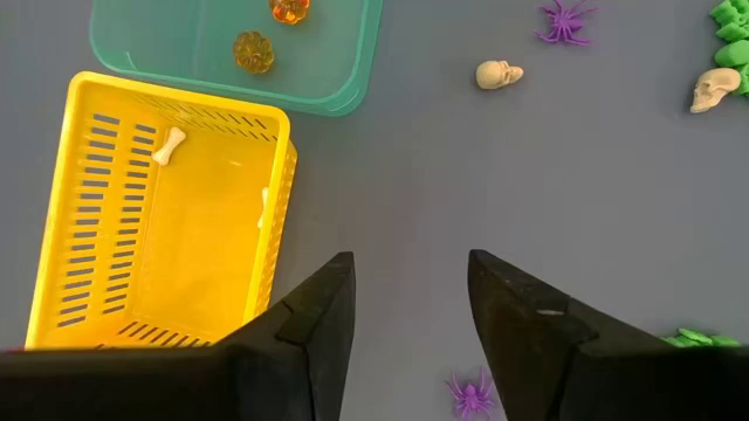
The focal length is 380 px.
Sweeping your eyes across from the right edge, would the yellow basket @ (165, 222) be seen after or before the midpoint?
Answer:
after
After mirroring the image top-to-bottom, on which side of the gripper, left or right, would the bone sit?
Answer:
left
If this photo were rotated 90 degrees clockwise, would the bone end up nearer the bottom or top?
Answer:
top
